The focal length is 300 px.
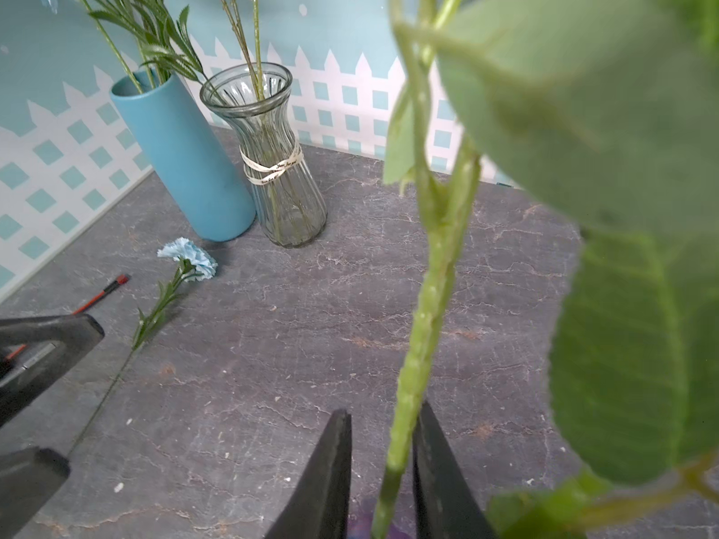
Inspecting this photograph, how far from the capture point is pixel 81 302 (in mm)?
466

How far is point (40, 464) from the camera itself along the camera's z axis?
11.1cm

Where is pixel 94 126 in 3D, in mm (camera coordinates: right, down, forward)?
(-498, -251, 593)

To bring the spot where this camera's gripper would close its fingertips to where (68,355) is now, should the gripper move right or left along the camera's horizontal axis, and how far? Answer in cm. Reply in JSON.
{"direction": "left", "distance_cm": 15.5}

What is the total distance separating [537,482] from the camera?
292mm

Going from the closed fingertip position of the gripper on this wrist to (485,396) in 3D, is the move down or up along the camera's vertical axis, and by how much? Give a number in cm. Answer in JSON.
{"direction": "down", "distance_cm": 8.7}

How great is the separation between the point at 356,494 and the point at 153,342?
31.4 centimetres

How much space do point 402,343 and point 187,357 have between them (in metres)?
0.275

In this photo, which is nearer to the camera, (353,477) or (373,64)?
(353,477)

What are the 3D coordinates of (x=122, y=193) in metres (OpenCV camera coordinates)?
(-0.468, -0.140, 0.623)

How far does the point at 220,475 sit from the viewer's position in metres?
0.325

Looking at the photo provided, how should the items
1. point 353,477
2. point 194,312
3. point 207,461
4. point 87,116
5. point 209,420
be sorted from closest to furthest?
point 353,477, point 207,461, point 209,420, point 194,312, point 87,116

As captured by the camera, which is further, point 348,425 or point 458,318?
point 458,318

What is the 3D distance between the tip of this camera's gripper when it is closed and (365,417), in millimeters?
265

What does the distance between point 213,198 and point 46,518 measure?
0.360 meters

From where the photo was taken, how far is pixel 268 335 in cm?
40.6

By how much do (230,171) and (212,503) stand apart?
376 mm

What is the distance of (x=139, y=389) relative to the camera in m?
0.384

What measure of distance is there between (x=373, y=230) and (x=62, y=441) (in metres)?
0.445

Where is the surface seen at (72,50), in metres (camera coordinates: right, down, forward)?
(-0.490, -0.349, 0.536)

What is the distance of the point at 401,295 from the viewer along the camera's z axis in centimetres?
42.0

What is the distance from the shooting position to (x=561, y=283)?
16.07 inches

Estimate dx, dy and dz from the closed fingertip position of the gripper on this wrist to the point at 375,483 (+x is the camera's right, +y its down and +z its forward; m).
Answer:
(0.011, 0.151, 0.210)

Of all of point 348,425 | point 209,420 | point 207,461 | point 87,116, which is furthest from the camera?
point 87,116

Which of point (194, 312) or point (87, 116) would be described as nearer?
point (194, 312)

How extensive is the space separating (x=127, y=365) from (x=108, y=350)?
0.132 feet

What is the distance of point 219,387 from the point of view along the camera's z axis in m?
0.375
